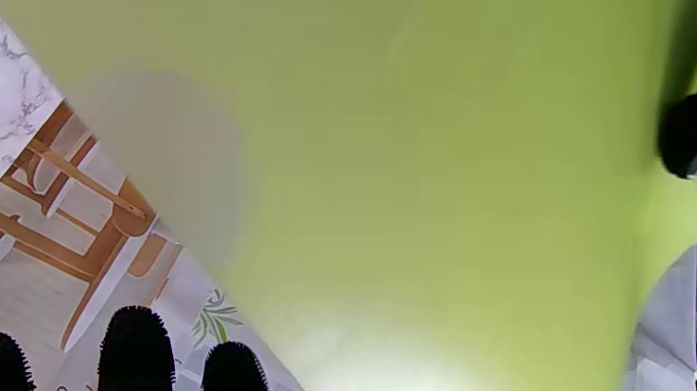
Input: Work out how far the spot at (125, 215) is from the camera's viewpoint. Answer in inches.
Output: 23 in
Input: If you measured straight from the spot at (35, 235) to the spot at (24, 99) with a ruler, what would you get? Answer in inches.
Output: 8 in
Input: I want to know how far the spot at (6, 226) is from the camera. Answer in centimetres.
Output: 51 cm
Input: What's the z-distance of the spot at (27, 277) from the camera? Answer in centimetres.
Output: 51 cm
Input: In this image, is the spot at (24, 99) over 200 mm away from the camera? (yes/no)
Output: yes
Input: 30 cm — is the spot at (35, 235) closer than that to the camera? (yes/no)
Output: no
